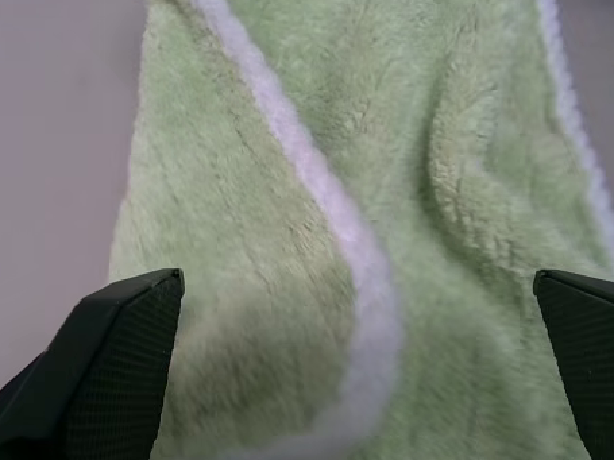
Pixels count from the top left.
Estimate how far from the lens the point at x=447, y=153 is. 12.1 centimetres
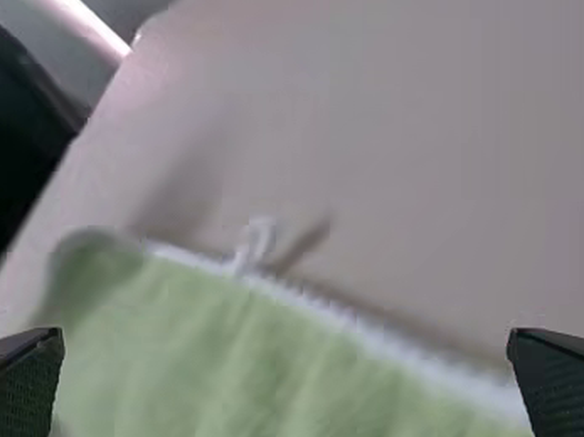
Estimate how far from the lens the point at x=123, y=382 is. 28.7 centimetres
